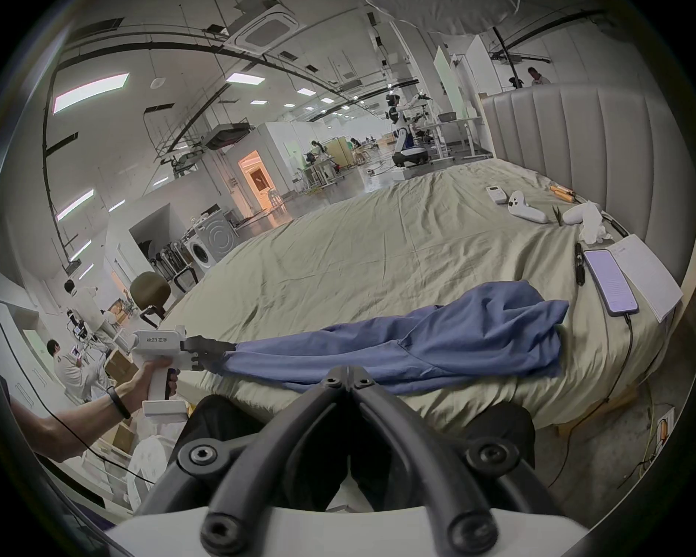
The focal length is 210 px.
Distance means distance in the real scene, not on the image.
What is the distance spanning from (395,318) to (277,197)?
7279 mm

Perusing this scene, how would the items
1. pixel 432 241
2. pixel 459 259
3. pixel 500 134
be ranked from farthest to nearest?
pixel 500 134, pixel 432 241, pixel 459 259

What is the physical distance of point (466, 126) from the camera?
104.81 inches

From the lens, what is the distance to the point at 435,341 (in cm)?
24.8

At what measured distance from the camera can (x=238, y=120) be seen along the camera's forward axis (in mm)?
5434

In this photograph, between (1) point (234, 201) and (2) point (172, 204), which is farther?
(1) point (234, 201)

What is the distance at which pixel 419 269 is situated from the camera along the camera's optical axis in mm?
426

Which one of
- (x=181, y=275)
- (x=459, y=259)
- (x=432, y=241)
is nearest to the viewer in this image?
(x=459, y=259)

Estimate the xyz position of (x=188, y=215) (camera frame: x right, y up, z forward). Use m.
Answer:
(-5.515, 2.183, 5.690)

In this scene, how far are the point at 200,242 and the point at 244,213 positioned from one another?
547.4cm

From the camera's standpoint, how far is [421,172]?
3.058m

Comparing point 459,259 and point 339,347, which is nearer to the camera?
point 339,347

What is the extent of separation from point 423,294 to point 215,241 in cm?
303.2

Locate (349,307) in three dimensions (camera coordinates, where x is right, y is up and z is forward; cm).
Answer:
(0.4, -5.8, 42.2)

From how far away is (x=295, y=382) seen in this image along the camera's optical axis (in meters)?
0.305

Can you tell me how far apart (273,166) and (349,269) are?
24.628 ft

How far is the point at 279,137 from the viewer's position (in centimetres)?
598.9

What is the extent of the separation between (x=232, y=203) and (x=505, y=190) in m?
8.479

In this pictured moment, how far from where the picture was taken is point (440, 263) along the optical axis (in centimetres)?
41.2

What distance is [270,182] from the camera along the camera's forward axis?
6866 millimetres

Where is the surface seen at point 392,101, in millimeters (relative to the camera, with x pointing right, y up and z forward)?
(852, 3424, 3063)

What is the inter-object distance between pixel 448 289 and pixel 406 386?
0.194 meters

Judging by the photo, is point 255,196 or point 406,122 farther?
point 255,196
